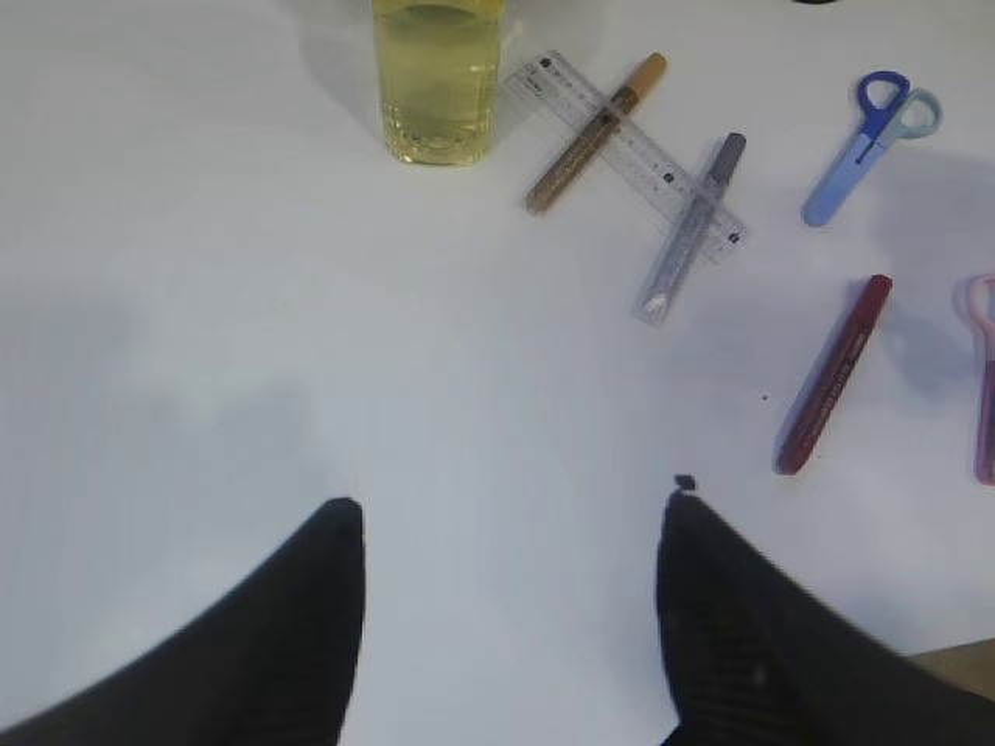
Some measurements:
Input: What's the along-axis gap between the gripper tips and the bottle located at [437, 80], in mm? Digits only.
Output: 287
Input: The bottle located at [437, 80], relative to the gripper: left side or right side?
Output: left
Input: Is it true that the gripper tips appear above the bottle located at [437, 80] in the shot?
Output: no
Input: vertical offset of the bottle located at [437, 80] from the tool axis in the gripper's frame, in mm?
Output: up 61
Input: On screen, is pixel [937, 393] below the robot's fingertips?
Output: no
